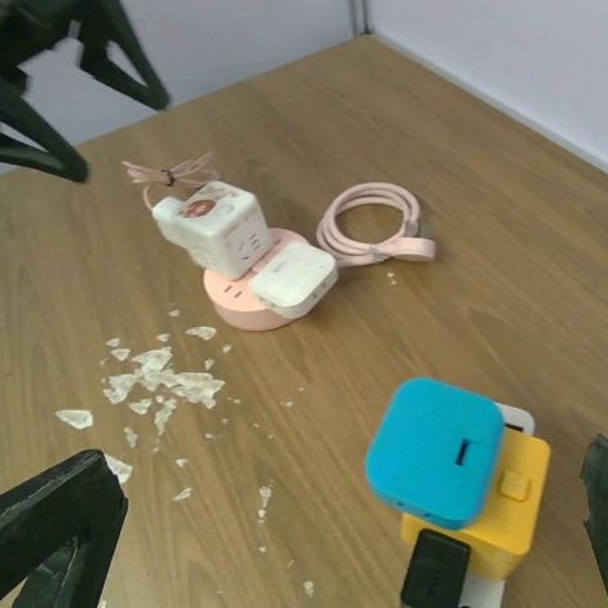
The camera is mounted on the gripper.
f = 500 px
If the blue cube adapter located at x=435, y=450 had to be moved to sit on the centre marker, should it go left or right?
left
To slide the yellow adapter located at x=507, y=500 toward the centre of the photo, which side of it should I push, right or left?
right
